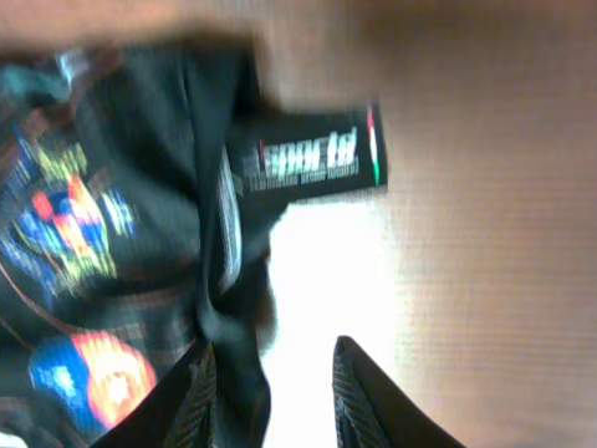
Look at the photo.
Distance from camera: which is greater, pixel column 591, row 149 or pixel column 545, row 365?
pixel column 545, row 365
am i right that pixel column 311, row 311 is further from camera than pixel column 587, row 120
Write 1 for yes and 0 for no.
1
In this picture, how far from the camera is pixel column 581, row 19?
approx. 11.8 centimeters
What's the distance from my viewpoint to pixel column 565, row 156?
approx. 13.6 centimeters
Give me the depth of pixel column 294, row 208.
approx. 15.0 centimeters
